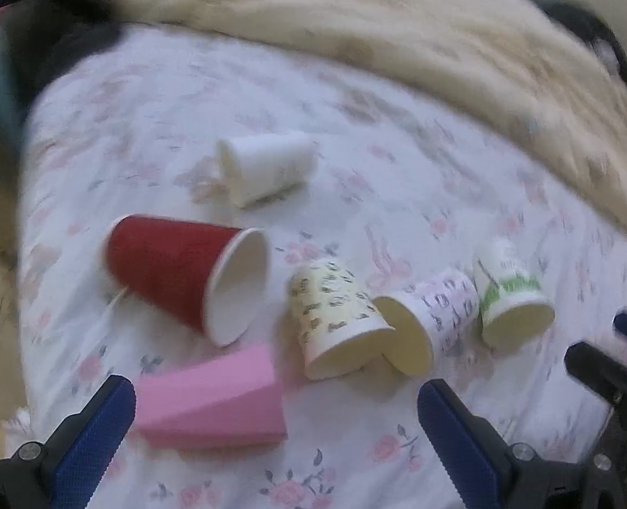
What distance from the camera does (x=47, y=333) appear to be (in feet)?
0.68

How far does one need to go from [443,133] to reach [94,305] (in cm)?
45.7

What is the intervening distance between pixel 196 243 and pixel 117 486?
182 mm

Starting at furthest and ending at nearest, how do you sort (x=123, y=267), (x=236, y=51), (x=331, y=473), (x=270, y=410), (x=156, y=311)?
(x=236, y=51) → (x=156, y=311) → (x=123, y=267) → (x=331, y=473) → (x=270, y=410)

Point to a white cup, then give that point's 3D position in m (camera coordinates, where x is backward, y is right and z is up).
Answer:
(266,167), at (-0.290, -0.041, 0.078)

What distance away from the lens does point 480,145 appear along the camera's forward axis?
41.2 centimetres

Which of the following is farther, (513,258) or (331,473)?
(513,258)

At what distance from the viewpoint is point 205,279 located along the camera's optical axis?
7.59 inches

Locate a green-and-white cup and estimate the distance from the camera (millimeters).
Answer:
[510, 295], 235 millimeters

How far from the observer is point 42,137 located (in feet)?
1.12

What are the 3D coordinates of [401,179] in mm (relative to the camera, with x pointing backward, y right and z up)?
(-372, 102, 87)

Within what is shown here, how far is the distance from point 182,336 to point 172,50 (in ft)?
1.81

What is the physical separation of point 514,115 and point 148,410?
0.56 metres

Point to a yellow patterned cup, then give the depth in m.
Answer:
[336, 319], 0.210 m

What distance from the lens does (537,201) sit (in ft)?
1.21

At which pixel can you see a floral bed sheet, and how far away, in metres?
(328, 506), 0.182 metres

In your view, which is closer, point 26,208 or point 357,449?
point 357,449

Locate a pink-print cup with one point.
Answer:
(434, 316)

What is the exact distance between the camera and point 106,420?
0.250ft

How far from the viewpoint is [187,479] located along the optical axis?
0.590 feet

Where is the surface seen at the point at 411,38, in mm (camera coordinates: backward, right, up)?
(-456, 173, 362)

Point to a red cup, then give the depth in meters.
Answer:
(187, 276), 0.199 meters

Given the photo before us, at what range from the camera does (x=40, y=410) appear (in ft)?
0.57
